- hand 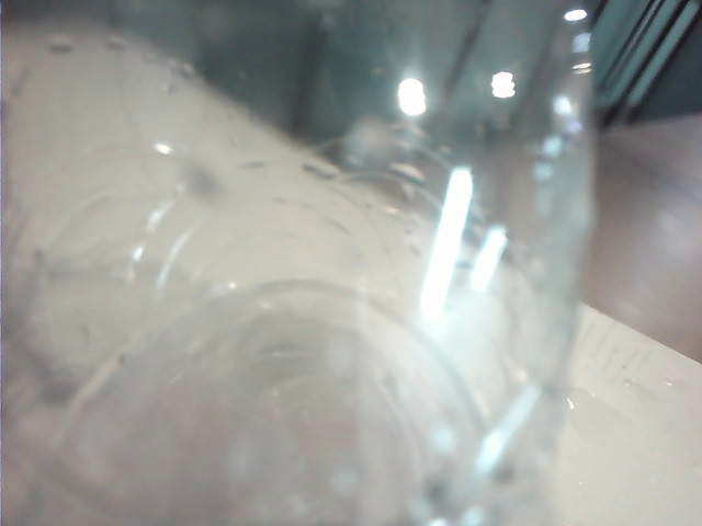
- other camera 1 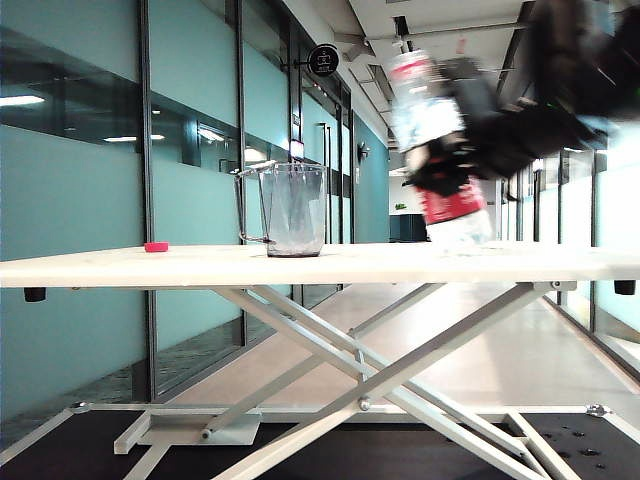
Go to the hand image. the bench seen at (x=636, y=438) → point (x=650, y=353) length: 8.8 centimeters
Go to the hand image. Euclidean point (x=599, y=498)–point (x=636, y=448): 4.9 centimeters
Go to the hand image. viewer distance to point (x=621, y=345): 33.1 centimeters
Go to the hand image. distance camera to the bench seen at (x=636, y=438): 26.6 centimeters
